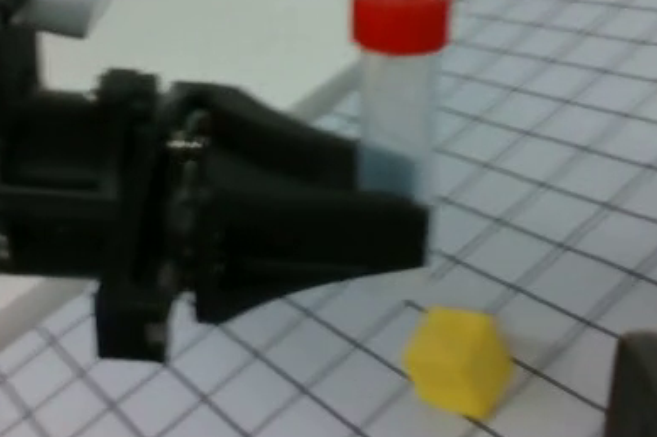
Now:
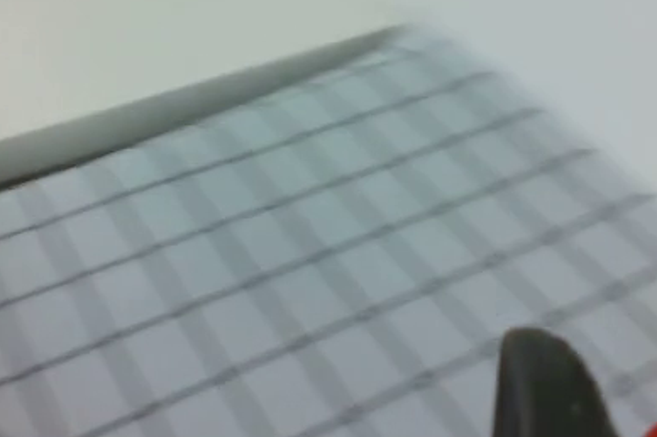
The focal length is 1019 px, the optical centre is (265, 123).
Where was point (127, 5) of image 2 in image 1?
[258, 49]
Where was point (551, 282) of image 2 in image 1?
[631, 64]
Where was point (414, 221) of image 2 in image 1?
[518, 72]
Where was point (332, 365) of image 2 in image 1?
[492, 164]
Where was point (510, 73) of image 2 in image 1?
out of view
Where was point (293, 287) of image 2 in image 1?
[447, 138]
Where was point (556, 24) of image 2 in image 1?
out of view
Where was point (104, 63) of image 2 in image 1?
[257, 84]
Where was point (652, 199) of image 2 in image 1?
out of view
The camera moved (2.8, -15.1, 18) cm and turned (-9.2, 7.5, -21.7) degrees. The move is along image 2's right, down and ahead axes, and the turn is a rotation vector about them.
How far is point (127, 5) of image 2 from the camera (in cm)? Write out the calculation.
Same point in image 1: (258, 49)
Lens distortion: small
With the camera's turn undone = (258, 49) rotated by (9.2, -7.5, 21.7) degrees = (185, -139)
Disparity in y = -139 − 5 = -144 px
Pixels from centre = -139 − 123 = -262 px
Depth = (focal length × move down − pixels from centre × move ahead) ÷ disparity = (1019 × (-15.1) − (-262) × 18) ÷ (-144) = (-15386.9 − (-4716)) ÷ (-144) = -10670.9 ÷ (-144) = 74.1 cm
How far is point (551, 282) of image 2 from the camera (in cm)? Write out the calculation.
Same point in image 1: (631, 64)
Lens distortion: small
With the camera's turn undone = (631, 64) rotated by (9.2, -7.5, 21.7) degrees = (519, 19)
Disparity in y = 19 − 282 = -263 px
Pixels from centre = 19 − 123 = -104 px
Depth = (focal length × move down − pixels from centre × move ahead) ÷ disparity = (1019 × (-15.1) − (-104) × 18) ÷ (-263) = (-15386.9 − (-1872)) ÷ (-263) = -13514.9 ÷ (-263) = 51.4 cm
